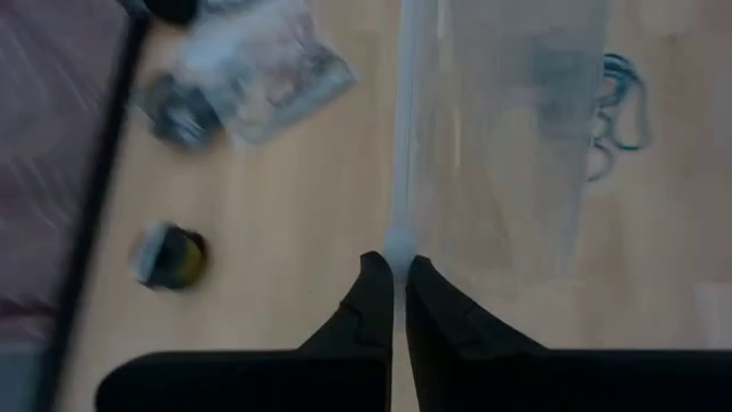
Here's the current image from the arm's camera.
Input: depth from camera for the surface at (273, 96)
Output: 435 millimetres
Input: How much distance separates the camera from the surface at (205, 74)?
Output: 442 millimetres
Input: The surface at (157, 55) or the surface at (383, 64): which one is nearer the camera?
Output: the surface at (383, 64)
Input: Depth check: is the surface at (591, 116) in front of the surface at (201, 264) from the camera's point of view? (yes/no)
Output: yes
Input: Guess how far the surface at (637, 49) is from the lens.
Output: 344 millimetres
